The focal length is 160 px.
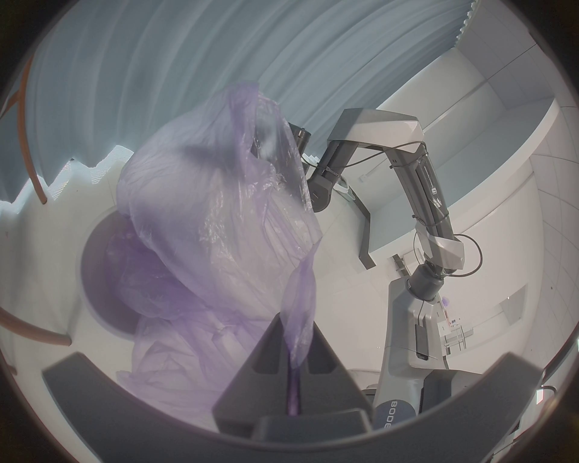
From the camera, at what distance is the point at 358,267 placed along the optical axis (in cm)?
114.9

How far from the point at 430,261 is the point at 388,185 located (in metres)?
1.932

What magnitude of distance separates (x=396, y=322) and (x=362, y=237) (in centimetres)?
139.5

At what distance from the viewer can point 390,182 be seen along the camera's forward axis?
178.4 centimetres

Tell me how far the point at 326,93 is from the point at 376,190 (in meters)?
1.528

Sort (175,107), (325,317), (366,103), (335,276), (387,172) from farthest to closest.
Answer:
(387,172) → (366,103) → (335,276) → (325,317) → (175,107)

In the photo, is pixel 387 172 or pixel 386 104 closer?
pixel 386 104

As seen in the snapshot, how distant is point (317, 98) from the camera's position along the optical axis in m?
0.790

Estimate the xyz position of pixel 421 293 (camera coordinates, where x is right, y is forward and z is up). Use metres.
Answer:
(0.322, 0.291, -0.149)

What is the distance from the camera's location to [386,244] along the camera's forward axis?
1099 mm

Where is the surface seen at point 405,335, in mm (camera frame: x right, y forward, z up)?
(239, 236, -214)

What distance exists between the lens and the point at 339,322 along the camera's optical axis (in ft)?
2.335

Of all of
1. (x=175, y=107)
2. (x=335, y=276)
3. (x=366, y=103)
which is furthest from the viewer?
(x=366, y=103)

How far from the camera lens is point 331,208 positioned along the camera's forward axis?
139.1cm

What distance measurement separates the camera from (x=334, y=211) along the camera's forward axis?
1.402m

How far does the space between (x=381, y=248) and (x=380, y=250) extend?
25mm

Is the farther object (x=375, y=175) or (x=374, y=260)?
(x=375, y=175)

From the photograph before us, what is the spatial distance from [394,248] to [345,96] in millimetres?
1241

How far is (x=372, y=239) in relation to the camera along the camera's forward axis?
1343mm

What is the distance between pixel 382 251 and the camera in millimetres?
1132

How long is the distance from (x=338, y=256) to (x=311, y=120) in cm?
101.3

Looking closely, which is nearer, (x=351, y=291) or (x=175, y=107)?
(x=175, y=107)

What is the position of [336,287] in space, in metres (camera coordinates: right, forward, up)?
(0.276, 0.852, -0.320)
